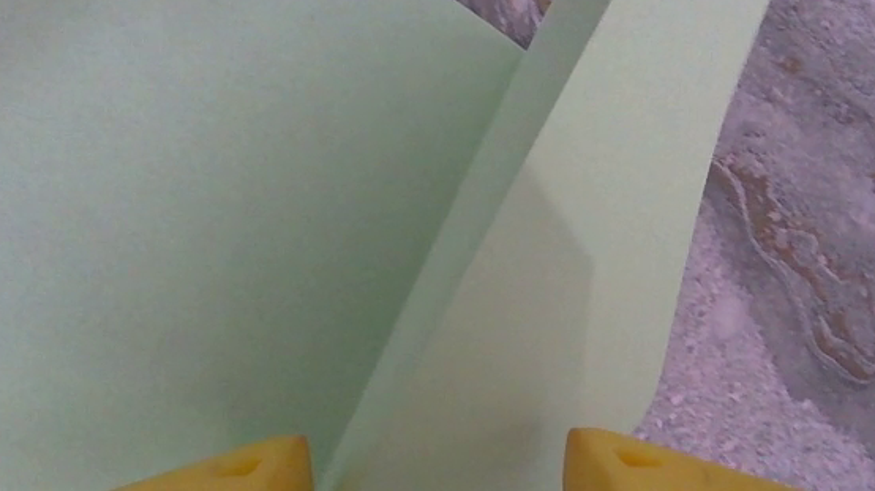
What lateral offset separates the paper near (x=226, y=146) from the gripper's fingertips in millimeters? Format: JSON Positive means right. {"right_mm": -41}
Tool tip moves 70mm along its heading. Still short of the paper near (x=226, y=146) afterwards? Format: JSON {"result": false}
